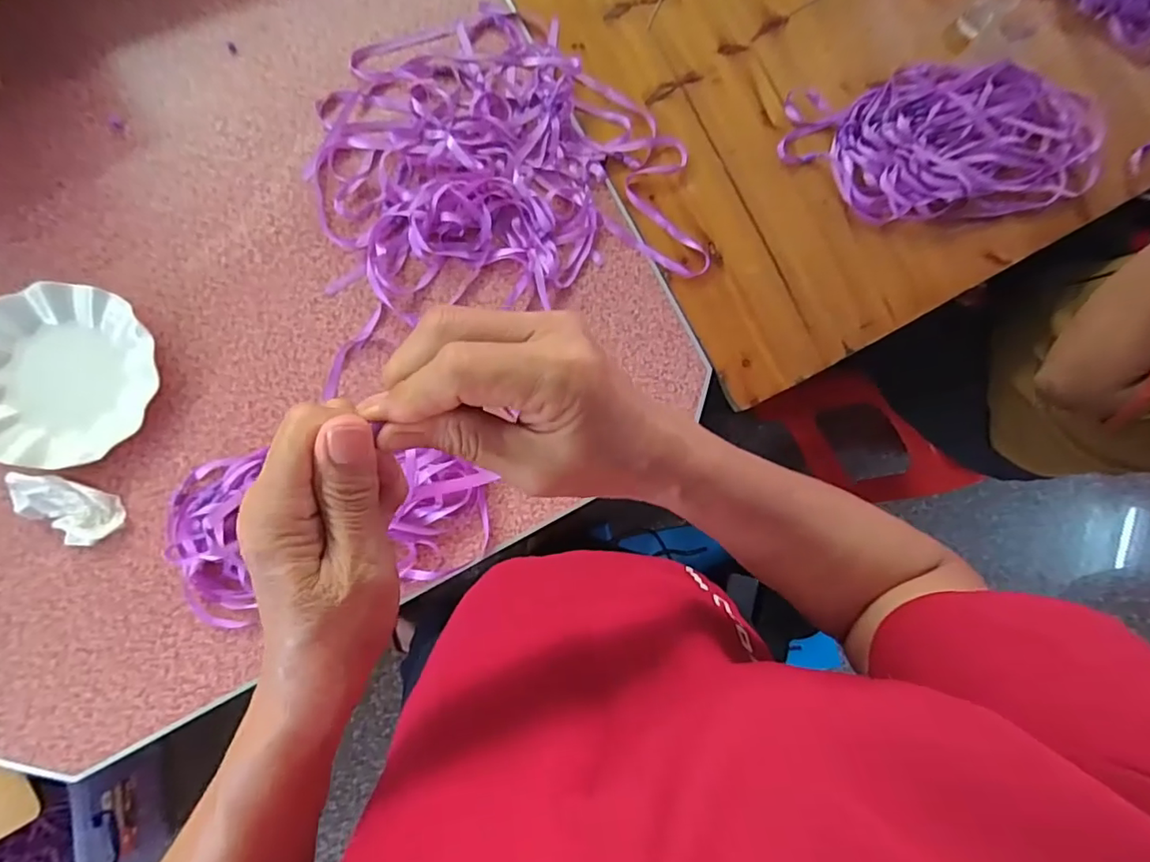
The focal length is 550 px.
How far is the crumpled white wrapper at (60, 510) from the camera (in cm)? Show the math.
Opposite edges: (5, 481), (125, 522)
Actual span ≈ 12.9 cm
Apparent span = √((125 − 5)² + (522 − 481)²) = 127 px
Distance from the camera = focal length × actual span ÷ apparent span = 550 × 12.9 ÷ 127 = 55.9 cm
